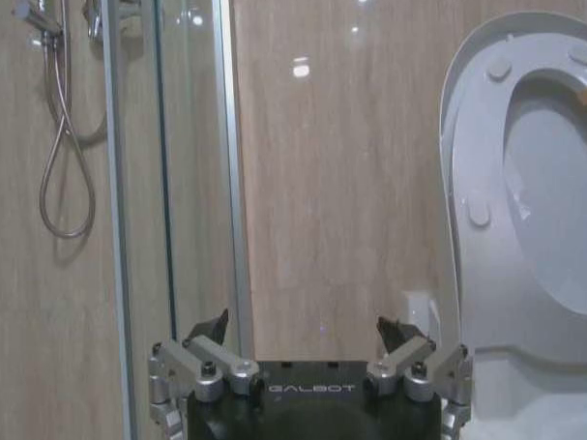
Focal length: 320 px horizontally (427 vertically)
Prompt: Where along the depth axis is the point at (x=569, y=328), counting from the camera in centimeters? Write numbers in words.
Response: forty-five centimetres

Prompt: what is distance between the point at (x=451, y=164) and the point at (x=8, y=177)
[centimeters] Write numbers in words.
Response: one hundred five centimetres

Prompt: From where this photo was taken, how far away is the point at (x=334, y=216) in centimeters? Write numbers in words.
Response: seventy-six centimetres

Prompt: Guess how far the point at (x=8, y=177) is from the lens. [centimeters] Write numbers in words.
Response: eighty centimetres

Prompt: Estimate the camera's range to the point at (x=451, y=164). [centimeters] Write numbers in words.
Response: fifty centimetres

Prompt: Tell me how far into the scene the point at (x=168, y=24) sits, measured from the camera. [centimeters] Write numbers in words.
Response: forty-six centimetres

